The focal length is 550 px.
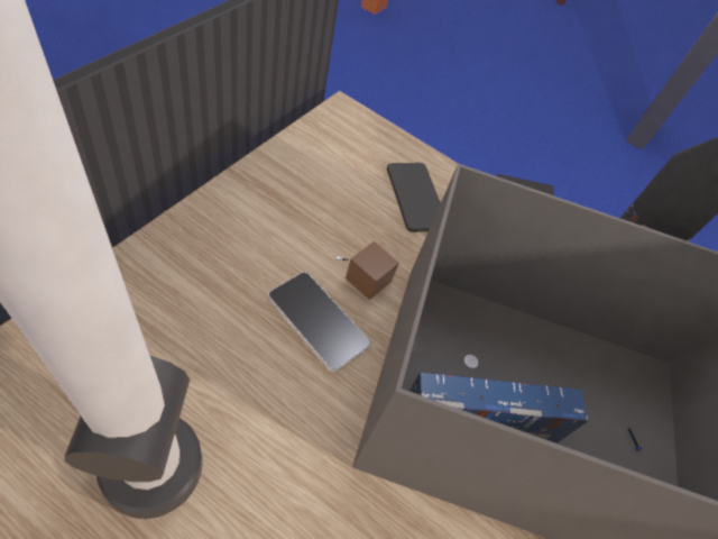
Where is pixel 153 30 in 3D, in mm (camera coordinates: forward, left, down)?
(2361, 889, -1029)

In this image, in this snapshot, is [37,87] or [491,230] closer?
[37,87]

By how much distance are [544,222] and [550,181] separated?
67.15 inches

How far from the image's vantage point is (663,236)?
62.5 cm

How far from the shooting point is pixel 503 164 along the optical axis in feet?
7.387

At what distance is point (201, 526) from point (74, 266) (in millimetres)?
407

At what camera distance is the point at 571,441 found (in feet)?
2.275

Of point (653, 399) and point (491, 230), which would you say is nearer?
point (491, 230)

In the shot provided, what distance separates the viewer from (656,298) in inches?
27.61

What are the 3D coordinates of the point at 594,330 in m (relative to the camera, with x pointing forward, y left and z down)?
(0.786, -0.338, 0.088)

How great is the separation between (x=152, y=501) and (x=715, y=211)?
28.51 inches

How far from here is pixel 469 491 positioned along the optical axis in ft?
1.902

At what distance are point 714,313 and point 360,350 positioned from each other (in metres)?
0.451

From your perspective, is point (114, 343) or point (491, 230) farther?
point (491, 230)

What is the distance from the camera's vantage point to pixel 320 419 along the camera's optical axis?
65.6cm

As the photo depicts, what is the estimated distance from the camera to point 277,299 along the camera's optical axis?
734mm

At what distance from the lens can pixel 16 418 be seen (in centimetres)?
59.7
